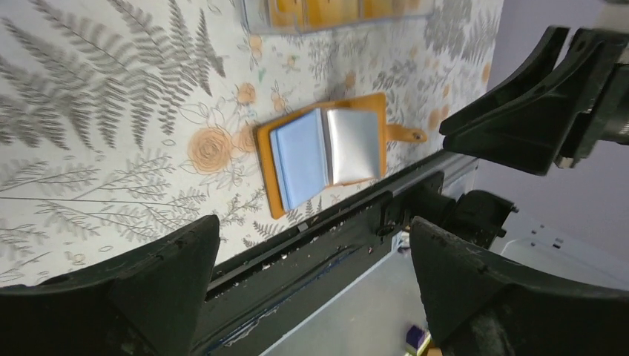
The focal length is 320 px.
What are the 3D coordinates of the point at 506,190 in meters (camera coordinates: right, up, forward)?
(0.457, -0.023, 0.758)

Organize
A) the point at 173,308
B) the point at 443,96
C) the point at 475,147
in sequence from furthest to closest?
the point at 443,96
the point at 475,147
the point at 173,308

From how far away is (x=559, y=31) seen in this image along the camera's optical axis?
248mm

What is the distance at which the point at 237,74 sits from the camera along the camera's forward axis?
26.5 centimetres

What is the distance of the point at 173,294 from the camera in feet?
0.332

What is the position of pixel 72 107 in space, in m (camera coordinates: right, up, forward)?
(-0.150, 0.046, 0.194)

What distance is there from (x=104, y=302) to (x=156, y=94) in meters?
0.192

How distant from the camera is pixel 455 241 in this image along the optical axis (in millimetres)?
107

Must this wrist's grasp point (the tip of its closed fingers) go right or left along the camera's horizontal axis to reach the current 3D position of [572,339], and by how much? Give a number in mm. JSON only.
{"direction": "right", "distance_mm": 47}

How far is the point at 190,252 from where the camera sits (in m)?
0.114

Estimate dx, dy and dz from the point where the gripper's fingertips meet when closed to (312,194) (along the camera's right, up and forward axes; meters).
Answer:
(-0.002, 0.004, 0.212)

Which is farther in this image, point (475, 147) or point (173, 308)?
point (475, 147)

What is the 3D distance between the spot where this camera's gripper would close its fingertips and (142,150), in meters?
0.153

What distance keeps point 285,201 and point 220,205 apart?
7.1cm

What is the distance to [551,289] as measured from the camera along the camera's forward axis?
6.3 cm

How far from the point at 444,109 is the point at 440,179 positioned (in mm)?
134

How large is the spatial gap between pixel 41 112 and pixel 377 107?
284 millimetres

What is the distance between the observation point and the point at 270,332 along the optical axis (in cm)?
38.8

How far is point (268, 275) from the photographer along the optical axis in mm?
363

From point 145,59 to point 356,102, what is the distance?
0.208m

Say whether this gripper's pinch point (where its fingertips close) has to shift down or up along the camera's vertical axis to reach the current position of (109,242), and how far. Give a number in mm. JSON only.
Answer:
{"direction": "down", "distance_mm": 26}

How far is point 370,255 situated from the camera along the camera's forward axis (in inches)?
20.15

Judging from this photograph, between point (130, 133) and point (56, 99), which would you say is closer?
point (56, 99)

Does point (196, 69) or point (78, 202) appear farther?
point (196, 69)

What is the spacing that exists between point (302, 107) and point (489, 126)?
17.2 centimetres

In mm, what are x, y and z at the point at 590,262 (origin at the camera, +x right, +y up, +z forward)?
(345, -102, 397)

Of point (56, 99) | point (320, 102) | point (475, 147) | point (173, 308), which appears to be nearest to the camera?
point (173, 308)
